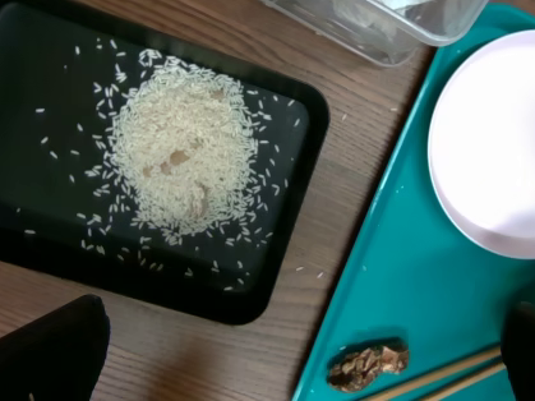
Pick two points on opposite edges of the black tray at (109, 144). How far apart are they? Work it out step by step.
True size ≈ 20.2 cm
Edge pixels: (70, 279), (143, 28)
Apparent size = √((143 - 70)² + (279 - 28)²) = 261 px
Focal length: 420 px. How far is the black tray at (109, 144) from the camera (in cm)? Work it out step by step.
Depth = focal length · true size / apparent size = 420 · 20.2 / 261 = 32.5 cm
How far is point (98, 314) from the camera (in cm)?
9.3
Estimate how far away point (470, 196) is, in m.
0.35
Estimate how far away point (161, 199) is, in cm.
32.6
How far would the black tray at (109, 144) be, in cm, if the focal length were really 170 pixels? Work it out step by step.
Depth = focal length · true size / apparent size = 170 · 20.2 / 261 = 13.2 cm
